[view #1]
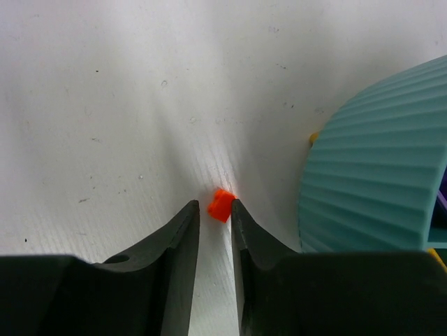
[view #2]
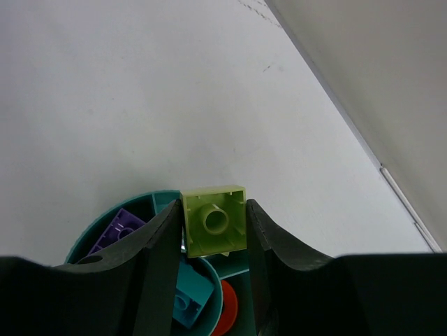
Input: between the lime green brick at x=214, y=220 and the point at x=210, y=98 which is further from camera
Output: The point at x=210, y=98 is the farther one.
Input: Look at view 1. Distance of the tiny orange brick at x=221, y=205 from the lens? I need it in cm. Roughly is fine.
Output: Approximately 15 cm.
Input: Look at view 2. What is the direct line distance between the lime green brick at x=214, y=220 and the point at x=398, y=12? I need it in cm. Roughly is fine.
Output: About 33 cm apart.
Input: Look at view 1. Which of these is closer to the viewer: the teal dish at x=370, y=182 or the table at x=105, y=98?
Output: The teal dish sits closer.
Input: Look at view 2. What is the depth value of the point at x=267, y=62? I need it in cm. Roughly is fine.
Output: Close to 39 cm.
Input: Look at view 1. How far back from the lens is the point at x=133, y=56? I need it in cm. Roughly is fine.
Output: I'd say 14 cm.
